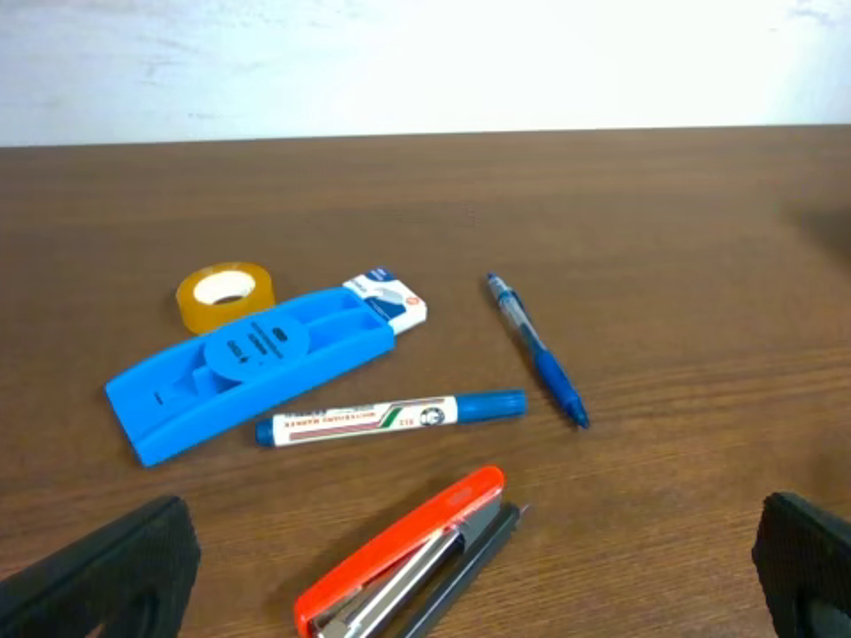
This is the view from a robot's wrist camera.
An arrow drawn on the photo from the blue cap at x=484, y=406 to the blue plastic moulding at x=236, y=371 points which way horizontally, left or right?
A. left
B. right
A

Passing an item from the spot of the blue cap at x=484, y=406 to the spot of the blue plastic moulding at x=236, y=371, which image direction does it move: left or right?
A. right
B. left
B

